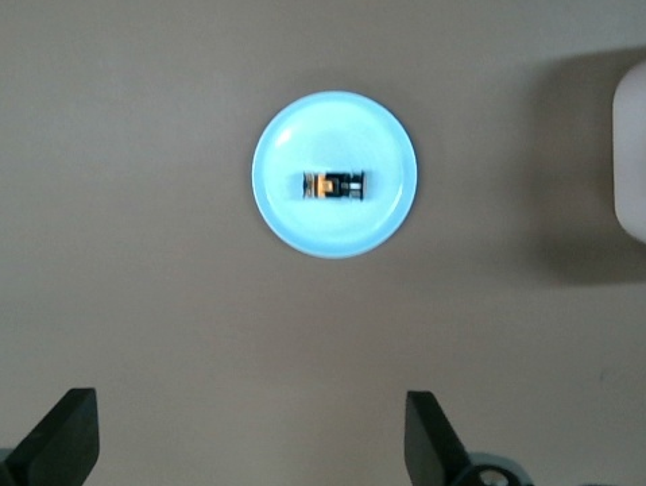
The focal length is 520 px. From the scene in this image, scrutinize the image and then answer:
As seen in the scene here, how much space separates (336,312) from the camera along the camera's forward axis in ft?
2.096

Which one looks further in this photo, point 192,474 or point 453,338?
point 192,474

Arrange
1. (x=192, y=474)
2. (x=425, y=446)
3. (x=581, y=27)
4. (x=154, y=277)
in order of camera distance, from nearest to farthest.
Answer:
(x=425, y=446) < (x=581, y=27) < (x=154, y=277) < (x=192, y=474)

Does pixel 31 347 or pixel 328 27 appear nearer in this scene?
pixel 328 27

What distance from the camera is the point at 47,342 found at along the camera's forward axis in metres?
0.661

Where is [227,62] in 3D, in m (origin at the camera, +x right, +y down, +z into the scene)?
(-0.110, -0.207, 0.586)

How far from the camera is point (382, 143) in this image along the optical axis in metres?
0.591

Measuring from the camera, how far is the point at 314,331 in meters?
0.644

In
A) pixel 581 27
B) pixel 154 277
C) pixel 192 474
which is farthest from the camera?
pixel 192 474

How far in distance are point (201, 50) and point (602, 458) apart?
680 millimetres

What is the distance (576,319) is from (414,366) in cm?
19.4

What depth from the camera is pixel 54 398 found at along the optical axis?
2.220ft

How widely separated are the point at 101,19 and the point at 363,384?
536 mm

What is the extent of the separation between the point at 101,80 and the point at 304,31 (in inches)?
9.67

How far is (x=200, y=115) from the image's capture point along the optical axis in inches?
23.57

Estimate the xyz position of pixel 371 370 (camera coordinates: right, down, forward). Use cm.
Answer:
(5.8, 15.5, 65.1)

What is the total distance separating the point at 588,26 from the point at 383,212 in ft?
0.962

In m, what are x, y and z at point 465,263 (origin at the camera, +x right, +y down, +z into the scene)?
(0.165, 0.024, 0.622)

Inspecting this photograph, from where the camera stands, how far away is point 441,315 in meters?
0.634

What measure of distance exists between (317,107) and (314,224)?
0.134 meters

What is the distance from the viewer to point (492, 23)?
569 millimetres

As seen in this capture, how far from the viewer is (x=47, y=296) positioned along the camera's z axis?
25.54 inches

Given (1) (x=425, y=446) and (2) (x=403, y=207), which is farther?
(2) (x=403, y=207)
